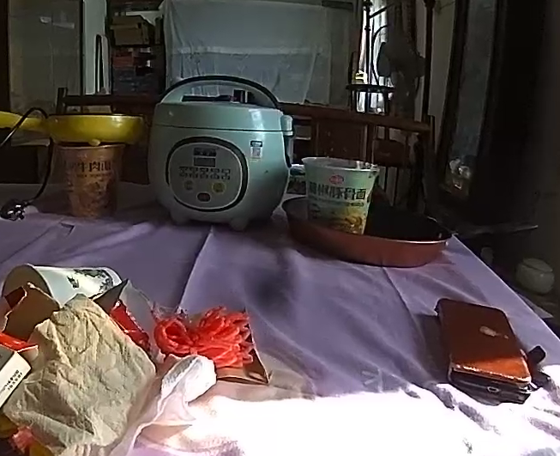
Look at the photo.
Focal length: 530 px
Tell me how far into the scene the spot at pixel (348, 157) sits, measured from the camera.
Roughly 1.51 meters.
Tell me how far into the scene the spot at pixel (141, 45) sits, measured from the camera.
Roughly 5.27 meters.
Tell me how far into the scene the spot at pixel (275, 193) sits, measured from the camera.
Roughly 0.78 meters.
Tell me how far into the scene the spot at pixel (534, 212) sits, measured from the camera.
Roughly 1.73 meters.
